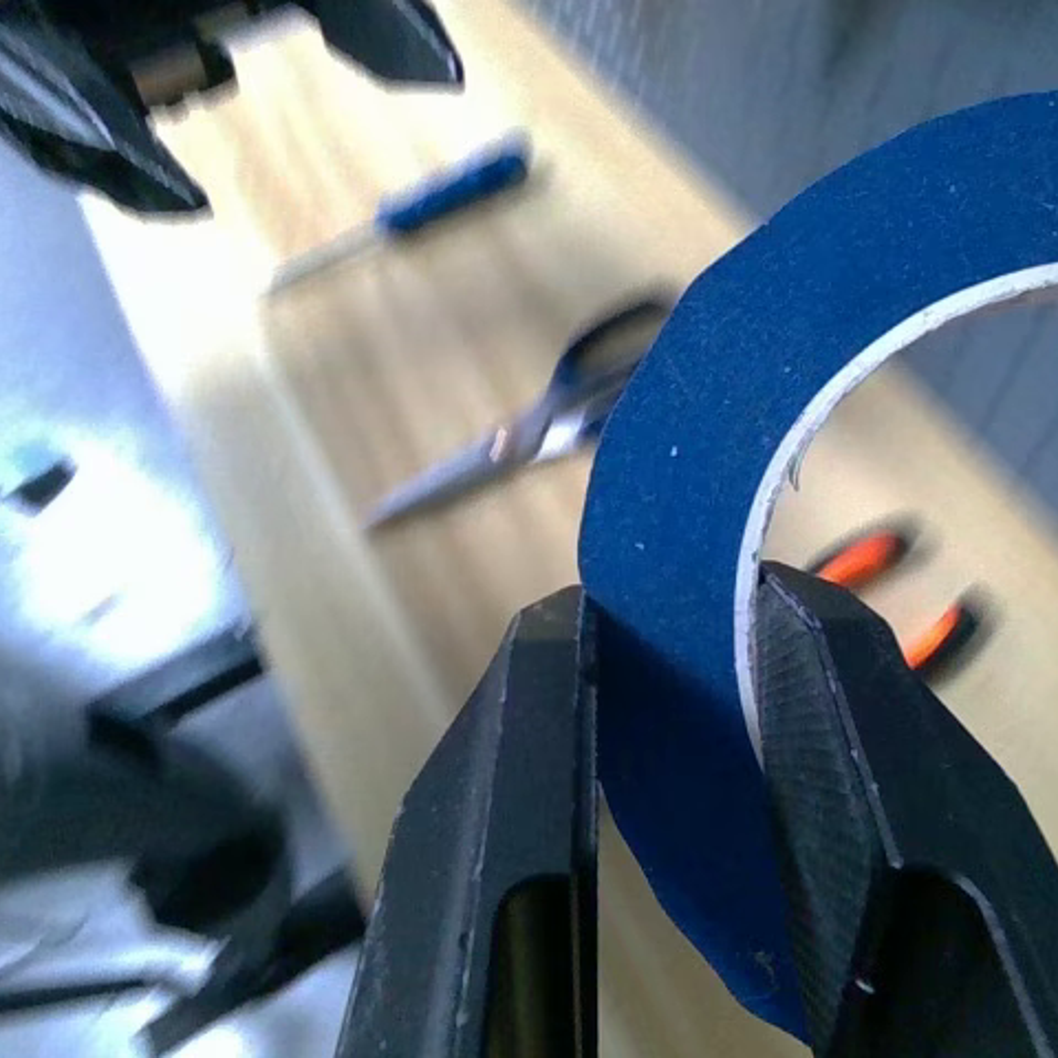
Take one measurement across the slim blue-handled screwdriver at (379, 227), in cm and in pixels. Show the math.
Physical size ~ 14.5 cm
Edges: (273, 281), (527, 154)
Apparent size = sqrt((527 - 273)**2 + (281 - 154)**2) = 284 px
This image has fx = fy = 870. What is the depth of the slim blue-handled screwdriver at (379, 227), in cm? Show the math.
Depth = focal length * physical size / apparent size = 870 * 14.5 / 284 = 44.4 cm
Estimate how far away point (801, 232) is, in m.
0.102
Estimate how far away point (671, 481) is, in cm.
10.0
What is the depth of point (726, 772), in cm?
9.3
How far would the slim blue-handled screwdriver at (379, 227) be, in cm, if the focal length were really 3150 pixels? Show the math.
Depth = focal length * physical size / apparent size = 3150 * 14.5 / 284 = 160.8 cm
